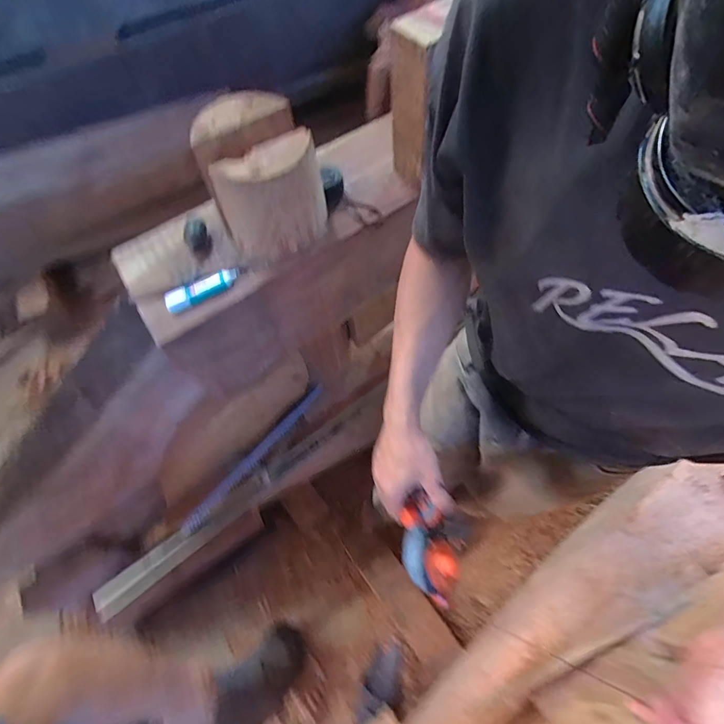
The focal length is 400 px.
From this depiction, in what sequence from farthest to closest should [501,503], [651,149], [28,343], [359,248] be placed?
[28,343] → [501,503] → [359,248] → [651,149]

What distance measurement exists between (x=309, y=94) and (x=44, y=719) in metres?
2.21

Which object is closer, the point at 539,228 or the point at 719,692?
the point at 539,228

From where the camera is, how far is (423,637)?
3.898 feet

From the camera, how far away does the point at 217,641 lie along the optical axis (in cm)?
124.9

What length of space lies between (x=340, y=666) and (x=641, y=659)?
809 millimetres

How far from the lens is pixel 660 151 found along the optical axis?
200mm

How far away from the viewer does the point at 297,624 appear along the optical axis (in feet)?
4.13

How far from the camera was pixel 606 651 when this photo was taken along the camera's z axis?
2.721ft

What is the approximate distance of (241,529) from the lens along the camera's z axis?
4.125 feet

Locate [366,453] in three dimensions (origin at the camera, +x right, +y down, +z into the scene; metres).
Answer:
(0.013, 0.309, 1.364)

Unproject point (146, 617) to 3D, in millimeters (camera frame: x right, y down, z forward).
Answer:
(-649, 766, 1210)

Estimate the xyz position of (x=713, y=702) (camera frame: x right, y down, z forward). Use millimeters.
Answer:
(266, 258, 311)

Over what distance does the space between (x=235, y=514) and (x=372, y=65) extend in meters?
2.04

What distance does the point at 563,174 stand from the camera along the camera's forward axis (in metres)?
0.23

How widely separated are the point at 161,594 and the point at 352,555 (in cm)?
58.9

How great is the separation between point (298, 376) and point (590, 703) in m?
0.83

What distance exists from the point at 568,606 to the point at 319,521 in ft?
2.44

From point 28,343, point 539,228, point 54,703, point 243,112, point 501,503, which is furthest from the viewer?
point 28,343

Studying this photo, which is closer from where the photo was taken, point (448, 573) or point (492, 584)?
point (448, 573)

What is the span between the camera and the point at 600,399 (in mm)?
379

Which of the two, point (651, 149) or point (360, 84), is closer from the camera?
point (651, 149)

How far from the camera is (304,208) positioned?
2.080 feet
